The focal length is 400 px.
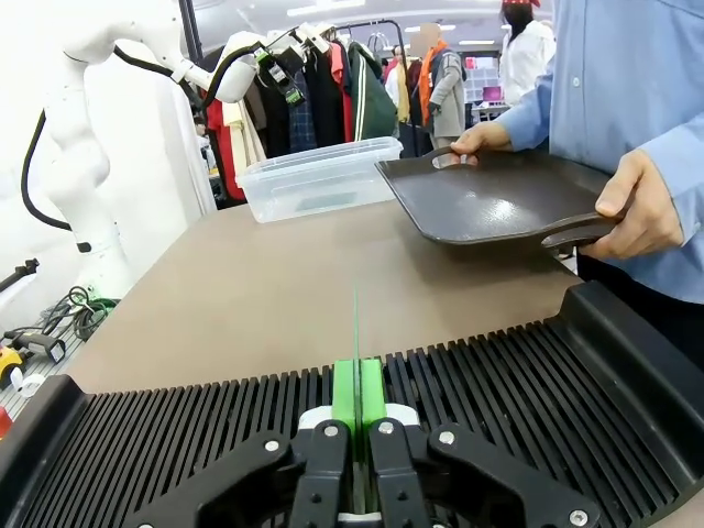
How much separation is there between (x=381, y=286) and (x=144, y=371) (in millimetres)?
269

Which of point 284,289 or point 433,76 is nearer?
point 284,289

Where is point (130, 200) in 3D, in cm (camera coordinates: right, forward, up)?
(-110.7, 174.5, 35.3)

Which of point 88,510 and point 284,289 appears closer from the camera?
point 88,510

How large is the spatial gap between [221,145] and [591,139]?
6.107ft

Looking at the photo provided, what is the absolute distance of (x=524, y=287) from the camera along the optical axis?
37.3cm

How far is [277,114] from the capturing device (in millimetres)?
1816

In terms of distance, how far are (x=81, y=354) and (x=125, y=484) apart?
289 mm

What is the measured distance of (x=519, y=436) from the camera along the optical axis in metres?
0.196

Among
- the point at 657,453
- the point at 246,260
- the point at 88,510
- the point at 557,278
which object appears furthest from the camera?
the point at 246,260

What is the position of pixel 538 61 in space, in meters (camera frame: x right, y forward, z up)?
(1.059, 1.864, 1.198)

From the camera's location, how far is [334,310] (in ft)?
1.325

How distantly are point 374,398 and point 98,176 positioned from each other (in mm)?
944

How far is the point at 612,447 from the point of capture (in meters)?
0.169

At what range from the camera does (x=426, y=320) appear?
356mm

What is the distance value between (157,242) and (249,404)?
1854 mm

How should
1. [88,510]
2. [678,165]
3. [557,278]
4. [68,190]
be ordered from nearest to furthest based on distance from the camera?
1. [88,510]
2. [678,165]
3. [557,278]
4. [68,190]

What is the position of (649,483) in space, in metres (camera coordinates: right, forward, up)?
(0.148, 0.136, -0.106)

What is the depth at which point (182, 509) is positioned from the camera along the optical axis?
0.081 metres

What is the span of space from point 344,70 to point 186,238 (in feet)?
4.285

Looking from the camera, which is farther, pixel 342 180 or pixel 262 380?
pixel 342 180

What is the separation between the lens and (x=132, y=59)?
30.85 inches

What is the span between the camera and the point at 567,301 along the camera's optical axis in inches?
10.64
